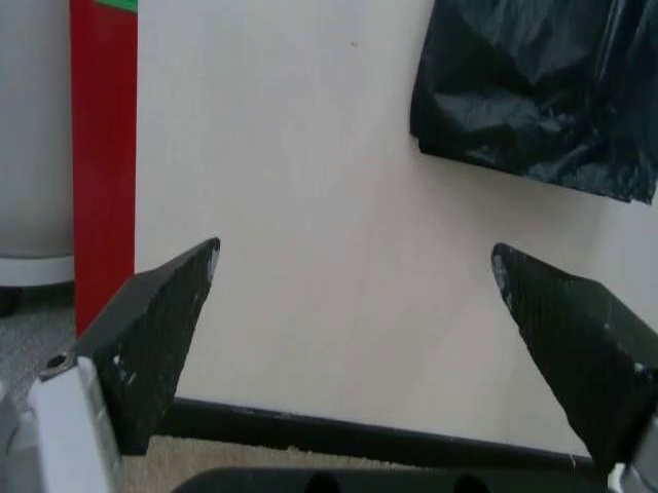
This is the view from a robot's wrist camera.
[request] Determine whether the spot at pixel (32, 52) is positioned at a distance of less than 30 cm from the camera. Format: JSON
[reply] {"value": false}
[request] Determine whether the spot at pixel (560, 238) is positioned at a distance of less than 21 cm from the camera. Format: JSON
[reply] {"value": false}
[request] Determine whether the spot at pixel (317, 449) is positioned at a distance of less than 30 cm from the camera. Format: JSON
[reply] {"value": false}
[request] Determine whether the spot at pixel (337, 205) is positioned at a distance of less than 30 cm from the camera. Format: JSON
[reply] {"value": false}
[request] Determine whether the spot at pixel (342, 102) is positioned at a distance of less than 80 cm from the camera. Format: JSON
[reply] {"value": true}
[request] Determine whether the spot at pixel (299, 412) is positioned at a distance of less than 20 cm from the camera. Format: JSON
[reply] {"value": false}
